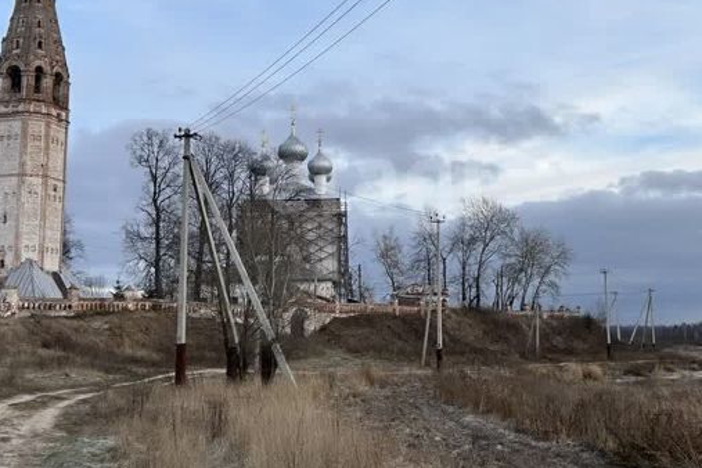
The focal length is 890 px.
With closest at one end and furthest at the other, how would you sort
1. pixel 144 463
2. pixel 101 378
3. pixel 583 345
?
1. pixel 144 463
2. pixel 101 378
3. pixel 583 345

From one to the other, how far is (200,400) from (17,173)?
49.7 m

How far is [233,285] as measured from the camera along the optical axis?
1608 inches

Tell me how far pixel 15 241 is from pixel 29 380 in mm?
34225

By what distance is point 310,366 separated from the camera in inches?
1793

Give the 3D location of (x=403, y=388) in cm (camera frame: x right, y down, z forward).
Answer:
(178, 515, 3010)

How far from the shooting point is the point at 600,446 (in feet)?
50.3

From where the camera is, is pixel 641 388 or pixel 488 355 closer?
pixel 641 388

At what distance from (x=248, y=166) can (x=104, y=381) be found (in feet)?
98.7

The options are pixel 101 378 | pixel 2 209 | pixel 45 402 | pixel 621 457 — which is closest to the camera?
pixel 621 457

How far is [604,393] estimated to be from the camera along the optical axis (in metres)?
22.2

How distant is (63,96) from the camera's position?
6587 centimetres

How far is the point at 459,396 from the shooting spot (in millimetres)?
24617

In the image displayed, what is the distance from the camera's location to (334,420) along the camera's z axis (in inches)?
540

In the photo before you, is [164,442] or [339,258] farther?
[339,258]

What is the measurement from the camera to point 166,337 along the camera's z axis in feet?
165

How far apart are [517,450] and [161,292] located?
48.9 metres

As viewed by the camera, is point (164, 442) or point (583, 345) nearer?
point (164, 442)

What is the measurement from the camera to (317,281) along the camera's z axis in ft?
224

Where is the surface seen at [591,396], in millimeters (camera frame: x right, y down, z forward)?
(5711, 3841, 21178)

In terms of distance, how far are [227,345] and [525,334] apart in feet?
156

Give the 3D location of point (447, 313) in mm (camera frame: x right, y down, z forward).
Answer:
(7449, 6067, 68451)

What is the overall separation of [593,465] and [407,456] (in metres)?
3.24
